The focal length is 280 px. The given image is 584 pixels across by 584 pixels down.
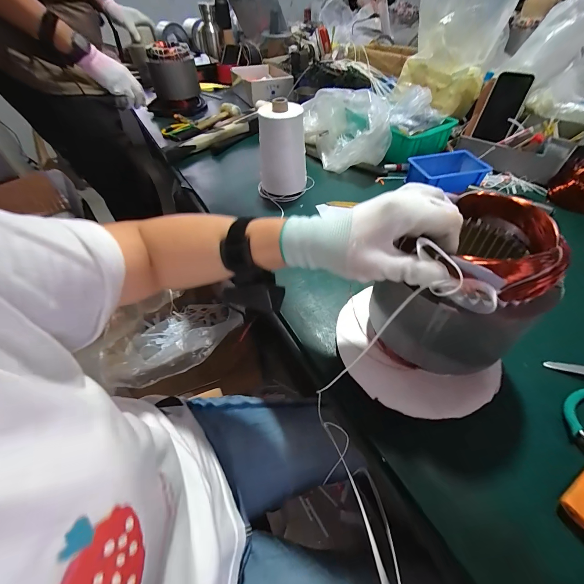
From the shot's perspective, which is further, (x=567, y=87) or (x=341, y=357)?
(x=567, y=87)

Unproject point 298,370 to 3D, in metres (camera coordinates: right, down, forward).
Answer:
(0.022, 0.262, 0.930)

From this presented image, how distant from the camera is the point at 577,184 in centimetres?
57.3

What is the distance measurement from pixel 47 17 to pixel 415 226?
922 mm

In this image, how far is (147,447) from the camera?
0.763 feet

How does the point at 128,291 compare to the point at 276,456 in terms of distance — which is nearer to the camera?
the point at 128,291

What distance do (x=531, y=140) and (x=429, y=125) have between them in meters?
0.213

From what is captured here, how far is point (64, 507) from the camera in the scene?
15.2 centimetres

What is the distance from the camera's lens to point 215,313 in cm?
99.3

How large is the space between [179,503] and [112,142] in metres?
1.034

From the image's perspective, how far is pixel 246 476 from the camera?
419 millimetres

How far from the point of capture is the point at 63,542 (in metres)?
0.149

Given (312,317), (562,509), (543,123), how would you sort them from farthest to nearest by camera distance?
(543,123) > (312,317) > (562,509)

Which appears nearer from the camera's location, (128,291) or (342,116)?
(128,291)

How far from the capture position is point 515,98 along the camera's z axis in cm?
61.4

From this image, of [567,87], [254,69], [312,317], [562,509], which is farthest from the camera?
[254,69]

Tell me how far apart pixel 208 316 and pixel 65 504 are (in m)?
0.849

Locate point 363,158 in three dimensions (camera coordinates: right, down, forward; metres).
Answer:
(0.171, -0.319, 0.660)

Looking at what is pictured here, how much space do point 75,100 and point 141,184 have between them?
0.298 metres

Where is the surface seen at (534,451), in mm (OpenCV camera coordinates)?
(249, 164, 284)

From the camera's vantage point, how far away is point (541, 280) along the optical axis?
216 mm

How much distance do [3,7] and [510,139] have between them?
3.773 feet

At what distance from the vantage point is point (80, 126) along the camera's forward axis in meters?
0.838
